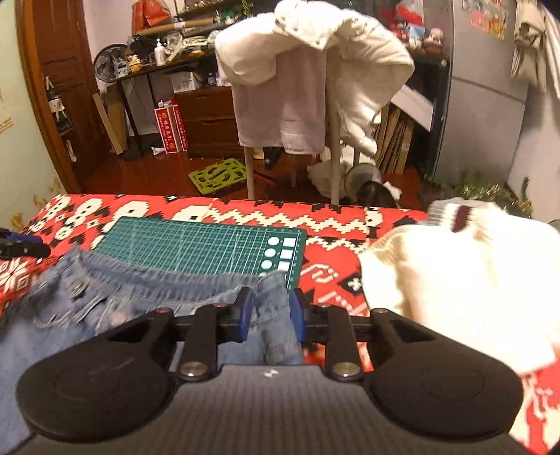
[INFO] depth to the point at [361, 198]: 81.0 centimetres
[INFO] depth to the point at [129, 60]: 142.4 centimetres
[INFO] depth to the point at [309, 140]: 70.0 centimetres
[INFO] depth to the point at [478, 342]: 11.9 centimetres
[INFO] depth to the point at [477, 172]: 106.2 centimetres
